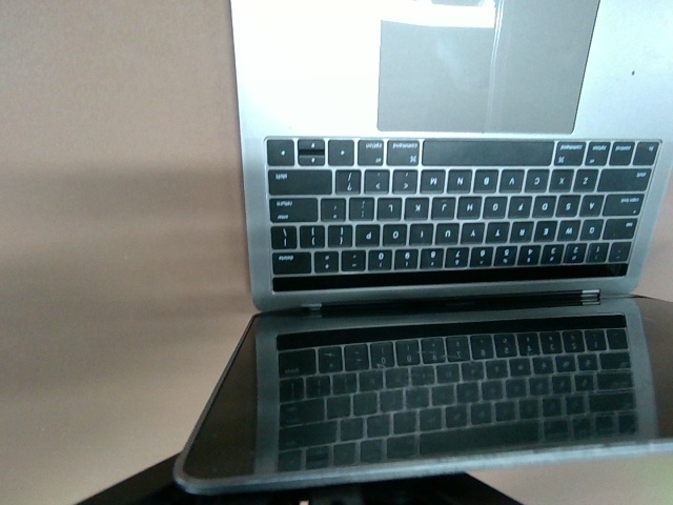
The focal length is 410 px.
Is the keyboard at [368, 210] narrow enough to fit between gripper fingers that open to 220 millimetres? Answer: Yes
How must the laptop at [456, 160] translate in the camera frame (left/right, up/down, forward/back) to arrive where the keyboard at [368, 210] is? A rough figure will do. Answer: Left by 58 millimetres, down by 33 millimetres and forward by 5 millimetres
